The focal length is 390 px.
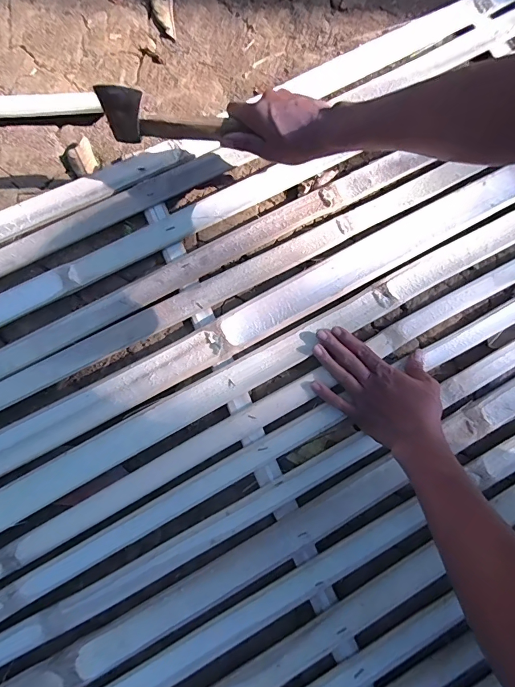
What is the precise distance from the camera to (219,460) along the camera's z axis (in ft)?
1.57

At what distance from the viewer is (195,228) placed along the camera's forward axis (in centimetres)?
53.4

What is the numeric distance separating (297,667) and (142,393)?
350mm

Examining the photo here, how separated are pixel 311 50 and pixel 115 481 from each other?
68.9 centimetres

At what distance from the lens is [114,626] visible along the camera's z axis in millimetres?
424

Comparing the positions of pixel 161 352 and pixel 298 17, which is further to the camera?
pixel 298 17

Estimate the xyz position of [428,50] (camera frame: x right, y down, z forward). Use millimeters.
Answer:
(264, -454, 604)

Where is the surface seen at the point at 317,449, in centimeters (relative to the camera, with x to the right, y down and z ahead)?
(7.4, 13.3, 48.6)

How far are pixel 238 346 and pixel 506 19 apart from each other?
0.67 m

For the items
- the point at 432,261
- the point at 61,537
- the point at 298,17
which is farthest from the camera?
the point at 298,17

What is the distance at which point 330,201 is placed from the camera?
53.5 centimetres

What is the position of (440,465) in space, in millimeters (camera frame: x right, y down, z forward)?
(171, 114, 363)

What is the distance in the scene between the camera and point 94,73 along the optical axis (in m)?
0.60

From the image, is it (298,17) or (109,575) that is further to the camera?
(298,17)

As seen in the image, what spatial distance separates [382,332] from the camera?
1.666ft

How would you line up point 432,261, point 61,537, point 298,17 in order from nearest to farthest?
point 61,537, point 432,261, point 298,17

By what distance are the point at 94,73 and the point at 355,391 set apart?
61.2 cm

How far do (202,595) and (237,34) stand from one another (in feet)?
2.61

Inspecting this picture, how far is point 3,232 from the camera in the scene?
20.52 inches

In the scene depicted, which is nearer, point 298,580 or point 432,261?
point 298,580

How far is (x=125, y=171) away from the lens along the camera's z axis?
21.61 inches

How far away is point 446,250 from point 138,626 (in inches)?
23.44

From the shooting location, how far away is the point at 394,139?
14.52 inches
